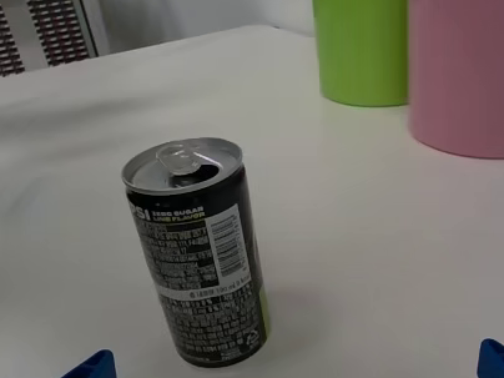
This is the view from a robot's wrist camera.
width of the can at <193, 223>	4.9cm.
the can at <193, 223> tip-to-tip length	11.2cm.
